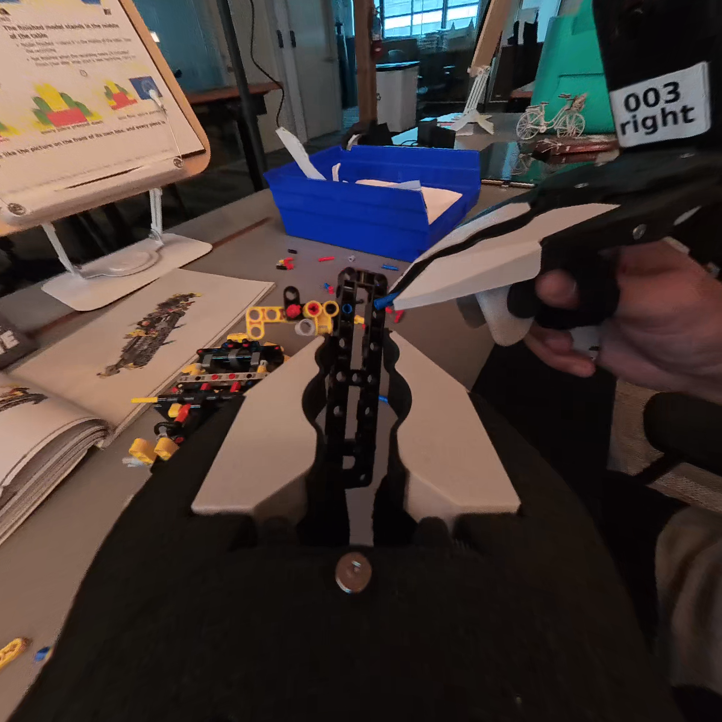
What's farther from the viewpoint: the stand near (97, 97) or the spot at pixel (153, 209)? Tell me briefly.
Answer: The spot at pixel (153, 209).
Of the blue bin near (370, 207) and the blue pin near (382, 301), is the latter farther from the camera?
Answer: No
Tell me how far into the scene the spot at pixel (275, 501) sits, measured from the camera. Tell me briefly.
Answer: 6.5 cm.
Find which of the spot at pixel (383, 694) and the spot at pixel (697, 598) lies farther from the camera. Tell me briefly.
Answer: The spot at pixel (697, 598) is deeper.
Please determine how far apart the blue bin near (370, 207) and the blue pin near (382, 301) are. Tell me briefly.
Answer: My estimate is 33.2 cm.
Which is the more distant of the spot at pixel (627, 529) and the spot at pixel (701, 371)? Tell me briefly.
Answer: The spot at pixel (627, 529) lies farther out.
